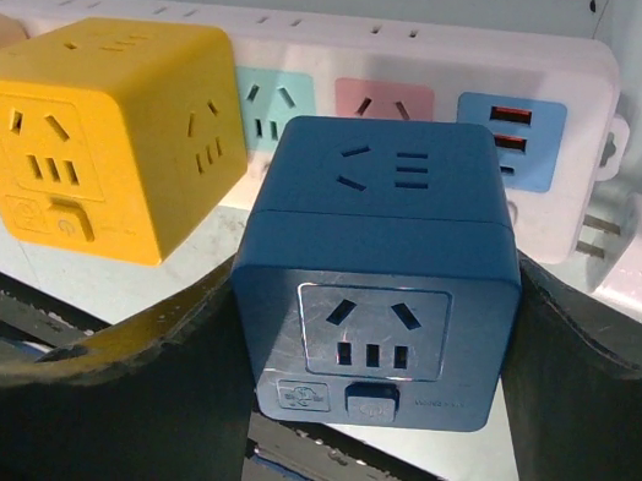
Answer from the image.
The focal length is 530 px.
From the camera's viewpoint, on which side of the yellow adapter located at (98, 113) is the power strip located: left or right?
Right.
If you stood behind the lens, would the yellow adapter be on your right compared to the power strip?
No.
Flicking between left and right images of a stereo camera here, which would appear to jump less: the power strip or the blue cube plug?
The power strip.
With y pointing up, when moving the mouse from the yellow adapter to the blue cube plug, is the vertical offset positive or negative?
Negative.
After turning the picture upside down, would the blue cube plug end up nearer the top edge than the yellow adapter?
Yes.
